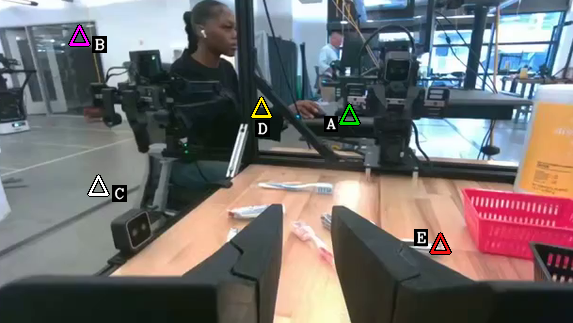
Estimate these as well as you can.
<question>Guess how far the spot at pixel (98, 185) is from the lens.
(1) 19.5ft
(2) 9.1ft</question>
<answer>(2) 9.1ft</answer>
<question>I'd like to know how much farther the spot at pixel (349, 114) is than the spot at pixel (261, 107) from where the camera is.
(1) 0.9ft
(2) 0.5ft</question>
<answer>(1) 0.9ft</answer>
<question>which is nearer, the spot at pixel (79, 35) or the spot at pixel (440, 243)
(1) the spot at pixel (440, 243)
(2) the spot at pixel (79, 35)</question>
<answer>(1) the spot at pixel (440, 243)</answer>
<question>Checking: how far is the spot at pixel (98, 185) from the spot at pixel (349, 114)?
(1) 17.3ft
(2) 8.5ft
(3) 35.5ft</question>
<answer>(2) 8.5ft</answer>
